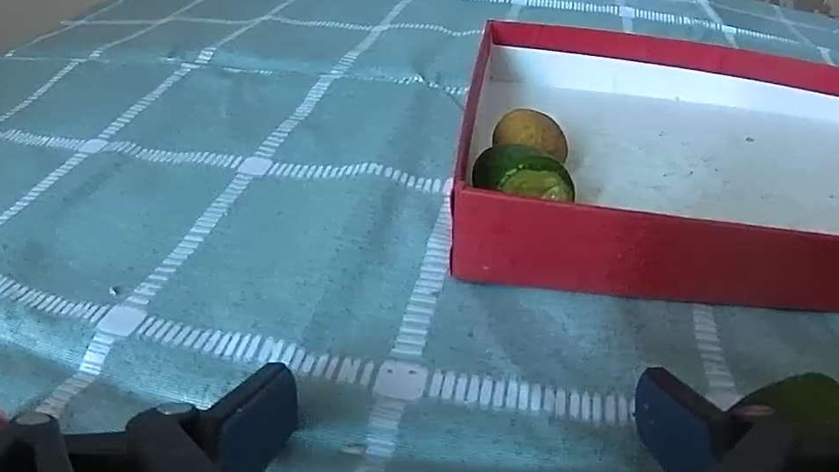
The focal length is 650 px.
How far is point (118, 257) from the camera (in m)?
0.204
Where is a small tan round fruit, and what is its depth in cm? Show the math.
Location: (520, 128)
Opposite edges: (497, 123), (565, 140)
Size in pixels = sqrt((565 - 497)**2 + (140 - 123)**2) = 70 px
Physical size ~ 2.7 cm
Depth = focal length * physical size / size in pixels = 650 * 2.7 / 70 = 25.1 cm
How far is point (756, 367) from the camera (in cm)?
18.0
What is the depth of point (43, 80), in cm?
33.9
